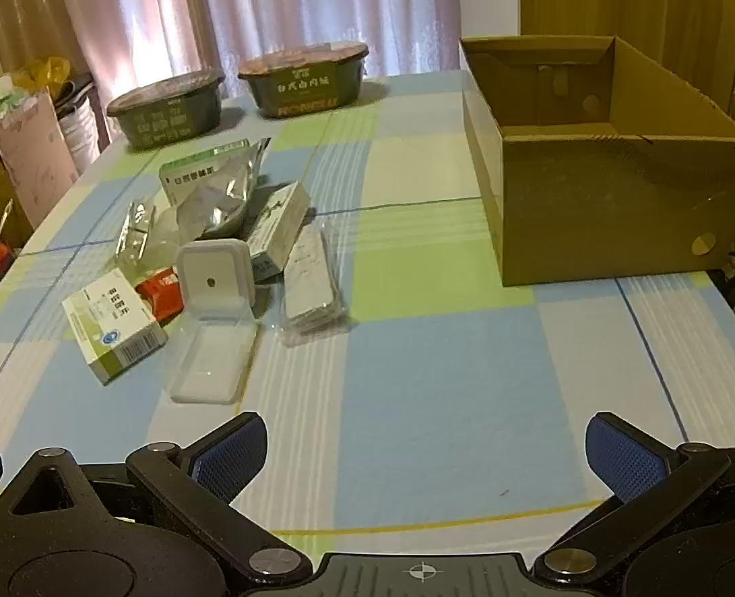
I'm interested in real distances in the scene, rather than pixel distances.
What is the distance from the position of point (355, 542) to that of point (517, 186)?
0.259 metres

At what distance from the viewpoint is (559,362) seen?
33.4 centimetres

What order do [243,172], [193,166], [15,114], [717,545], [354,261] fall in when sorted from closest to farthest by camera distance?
1. [717,545]
2. [354,261]
3. [243,172]
4. [193,166]
5. [15,114]

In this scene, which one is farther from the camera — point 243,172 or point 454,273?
point 243,172

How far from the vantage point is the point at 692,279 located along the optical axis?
37.2 cm

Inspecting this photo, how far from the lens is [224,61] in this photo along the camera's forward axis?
1617mm

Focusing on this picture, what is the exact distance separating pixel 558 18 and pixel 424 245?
0.631m

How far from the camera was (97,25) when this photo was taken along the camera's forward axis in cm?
148.0

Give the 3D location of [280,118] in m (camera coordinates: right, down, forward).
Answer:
(-0.145, -0.288, 0.771)

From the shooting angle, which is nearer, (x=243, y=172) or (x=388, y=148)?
(x=243, y=172)

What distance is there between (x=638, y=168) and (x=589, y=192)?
0.042 metres

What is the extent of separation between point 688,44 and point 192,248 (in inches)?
38.93

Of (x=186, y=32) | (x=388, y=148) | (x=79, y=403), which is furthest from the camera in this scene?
(x=186, y=32)

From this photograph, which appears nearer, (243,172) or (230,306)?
(230,306)

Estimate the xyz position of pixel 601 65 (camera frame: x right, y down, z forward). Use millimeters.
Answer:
(301, -311, 562)

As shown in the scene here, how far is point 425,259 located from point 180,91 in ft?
1.726

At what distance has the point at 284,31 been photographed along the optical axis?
5.196ft

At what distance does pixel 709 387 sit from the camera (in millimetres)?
288

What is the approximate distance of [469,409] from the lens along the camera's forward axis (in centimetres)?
31.8

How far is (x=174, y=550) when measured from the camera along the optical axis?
0.058 meters

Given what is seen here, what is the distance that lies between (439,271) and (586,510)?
24.2cm

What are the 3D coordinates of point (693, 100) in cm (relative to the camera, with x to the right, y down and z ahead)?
(30.5, -19.1, 37.8)

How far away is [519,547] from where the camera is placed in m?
0.241
